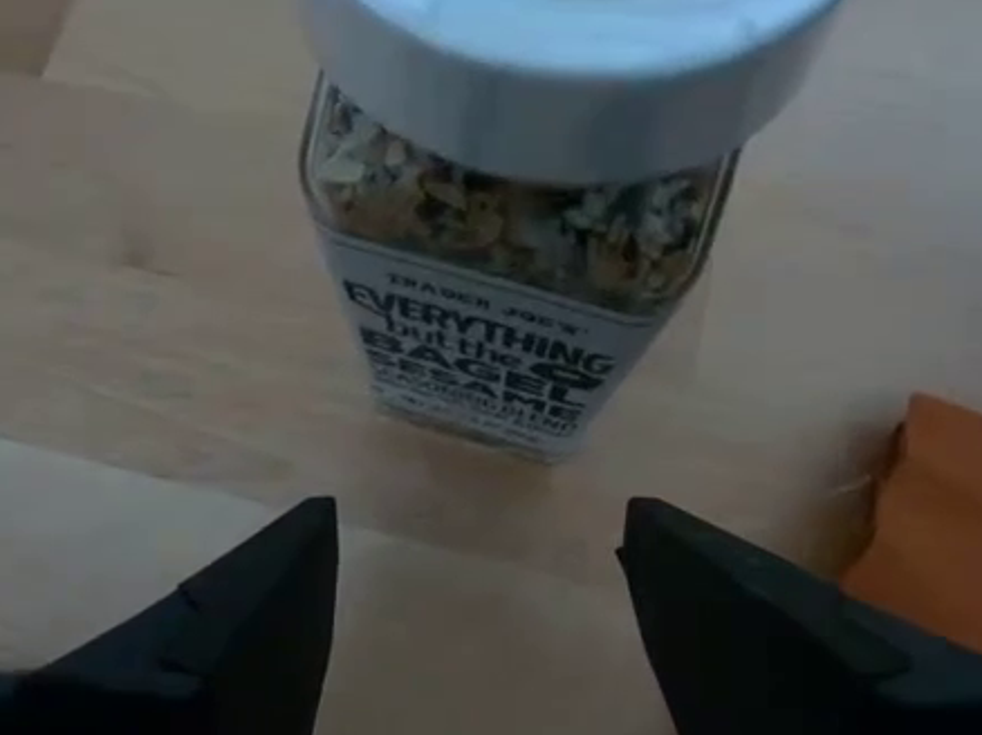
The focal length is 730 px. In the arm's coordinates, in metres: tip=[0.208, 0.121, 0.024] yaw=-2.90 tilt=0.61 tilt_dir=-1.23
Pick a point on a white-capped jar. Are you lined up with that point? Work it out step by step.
White-capped jar: pixel (521, 205)
Going straight down, the gripper lands at: (480, 534)
Offset right in the image ~ 0.003 m
Offset up in the image ~ 0.025 m
Image right, in the arm's axes = (cos(yaw), sin(yaw)) = (cos(-2.90), sin(-2.90)) = (-0.971, -0.239)
Image up, in the arm's axes = (-sin(yaw), cos(yaw)) = (0.239, -0.971)
Move = offset right * image right + offset up * image up = 0.003 * (-0.971, -0.239) + 0.025 * (0.239, -0.971) = (0.003, -0.025) m
New position = tip + move = (0.208, 0.121) + (0.003, -0.025) = (0.211, 0.096) m
Distance to move = sqrt(0.003**2 + (-0.025)**2) = 0.025 m
Lined up (within 0.02 m)? 0.025 >= 0.02, so no
